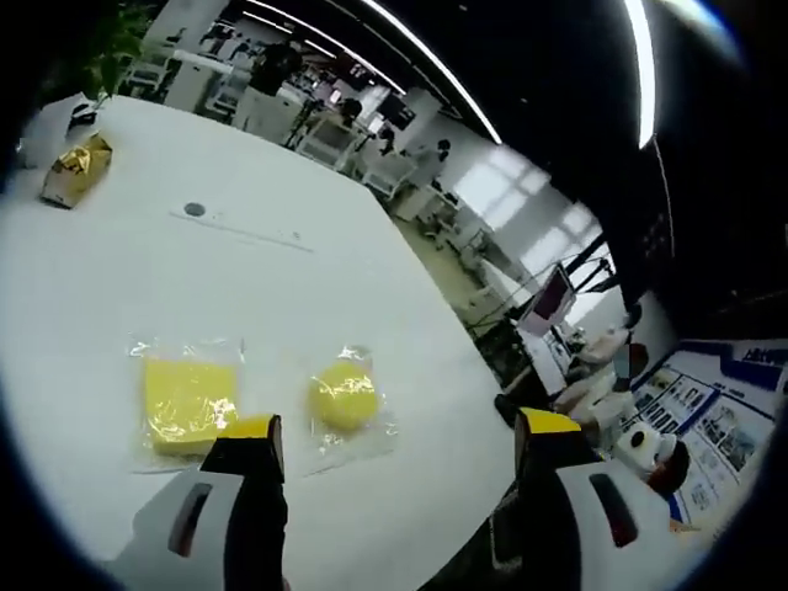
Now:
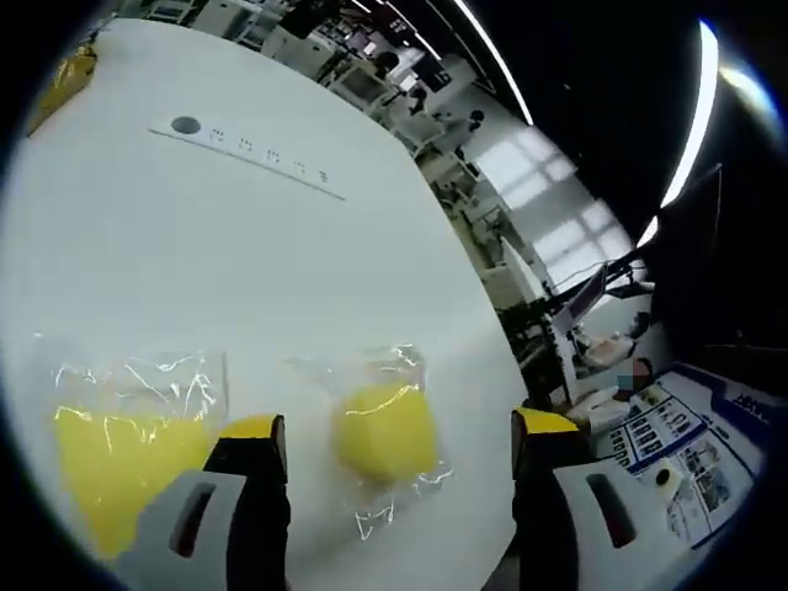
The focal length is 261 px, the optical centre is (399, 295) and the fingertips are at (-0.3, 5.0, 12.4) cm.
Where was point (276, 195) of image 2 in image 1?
[269, 255]
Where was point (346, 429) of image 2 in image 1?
[318, 396]
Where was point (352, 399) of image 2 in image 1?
[321, 376]
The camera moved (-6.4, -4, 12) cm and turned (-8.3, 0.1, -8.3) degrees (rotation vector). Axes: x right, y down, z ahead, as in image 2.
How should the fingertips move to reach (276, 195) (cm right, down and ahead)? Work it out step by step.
Match in image 1: (269, 255)
Lens distortion: too large to triangulate
Estimated depth ≈ 24.7 cm
Right of the camera ≈ -13.4 cm
Down from the camera ≈ -11.0 cm
Offset = (right, down, depth) − fingertips = (-13.4, -11.0, 24.7) − (-0.3, 5.0, 12.4) = (-13.1, -16.0, 12.3) cm
Between the fingers? no
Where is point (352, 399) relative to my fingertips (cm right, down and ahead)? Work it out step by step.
Match in image 1: (321, 376)
Lens distortion: small
Corrected for the turn = (321, 376) rotated by (8.3, -0.1, 8.3) degrees = (315, 325)
Shift in y = 325 − 399 = -74 px
Pixels from centre = 325 − 295 = 30 px
Depth = (focal length × move down − pixels from centre × move ahead) / shift = (261 × (-4) − 30 × 12) / (-74) = (-1044 − 360) / (-74) = -1404 / (-74) = 19.0 cm
Right of the camera ≈ -3.6 cm
Down from the camera ≈ 8.0 cm
Offset = (right, down, depth) − fingertips = (-3.6, 8.0, 19.0) − (-0.3, 5.0, 12.4) = (-3.3, 3.0, 6.6) cm
Between the fingers? no
